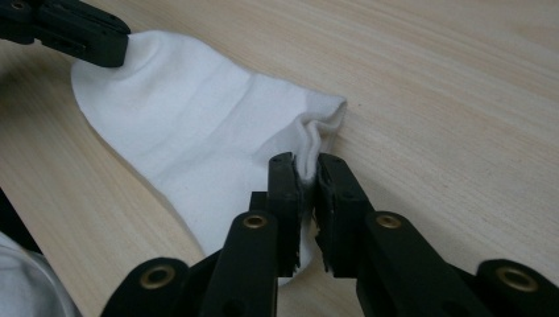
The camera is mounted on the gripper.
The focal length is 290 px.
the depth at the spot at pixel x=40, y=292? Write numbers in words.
Eighteen centimetres
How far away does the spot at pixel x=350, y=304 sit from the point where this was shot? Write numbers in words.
Eleven centimetres
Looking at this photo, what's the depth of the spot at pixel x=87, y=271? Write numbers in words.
Fourteen centimetres
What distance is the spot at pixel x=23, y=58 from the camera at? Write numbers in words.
Twenty-two centimetres
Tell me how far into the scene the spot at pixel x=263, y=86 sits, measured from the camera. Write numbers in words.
Fifteen centimetres
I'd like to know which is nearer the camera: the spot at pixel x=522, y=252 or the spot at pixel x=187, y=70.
The spot at pixel x=522, y=252
